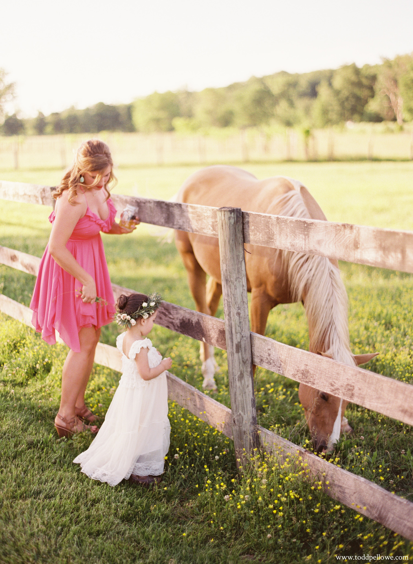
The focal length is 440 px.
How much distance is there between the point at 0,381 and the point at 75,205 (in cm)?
186

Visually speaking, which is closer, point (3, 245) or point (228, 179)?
point (228, 179)

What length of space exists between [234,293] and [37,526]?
1570 mm

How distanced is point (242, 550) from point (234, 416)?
71 cm

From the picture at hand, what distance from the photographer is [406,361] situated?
387 cm

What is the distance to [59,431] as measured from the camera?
3025mm

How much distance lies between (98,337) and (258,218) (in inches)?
61.9

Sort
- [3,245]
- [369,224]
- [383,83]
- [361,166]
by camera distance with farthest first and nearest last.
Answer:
[383,83]
[361,166]
[369,224]
[3,245]

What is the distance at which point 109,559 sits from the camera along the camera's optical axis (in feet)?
6.78

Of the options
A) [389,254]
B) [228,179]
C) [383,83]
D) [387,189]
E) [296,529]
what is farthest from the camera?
[383,83]

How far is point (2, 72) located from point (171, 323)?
3180 cm

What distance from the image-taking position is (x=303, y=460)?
2383 millimetres

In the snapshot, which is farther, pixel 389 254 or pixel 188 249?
pixel 188 249

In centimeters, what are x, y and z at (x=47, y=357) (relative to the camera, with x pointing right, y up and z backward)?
(-144, -68, -397)

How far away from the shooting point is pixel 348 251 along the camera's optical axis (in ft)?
6.35

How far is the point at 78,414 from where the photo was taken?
10.9 ft

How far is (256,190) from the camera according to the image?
3.93 meters

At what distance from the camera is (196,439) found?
2.98 m

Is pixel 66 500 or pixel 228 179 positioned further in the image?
pixel 228 179

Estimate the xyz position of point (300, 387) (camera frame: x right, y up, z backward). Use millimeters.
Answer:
(638, -714, -2973)

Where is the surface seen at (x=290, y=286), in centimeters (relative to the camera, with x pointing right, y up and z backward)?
(61, -4, -319)

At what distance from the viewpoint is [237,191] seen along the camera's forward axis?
426cm

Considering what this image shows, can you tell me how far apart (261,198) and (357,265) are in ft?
14.7
